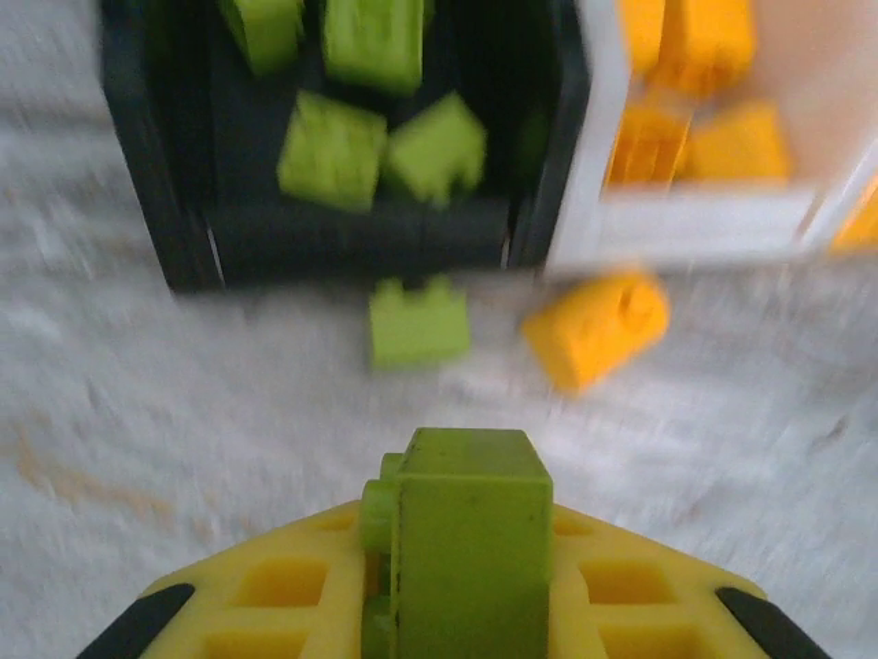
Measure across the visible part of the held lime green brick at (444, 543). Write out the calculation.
Real size ≈ 2.5 cm
Edges: (361, 543), (550, 543)
Size in pixels = 550 - 361 = 189 px
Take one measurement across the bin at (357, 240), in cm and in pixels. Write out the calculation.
Real size ≈ 11.9 cm
Edges: (122, 145), (574, 145)
Size in pixels = 574 - 122 = 452 px
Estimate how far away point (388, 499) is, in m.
0.07
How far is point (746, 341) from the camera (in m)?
0.24
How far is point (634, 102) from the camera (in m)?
0.23
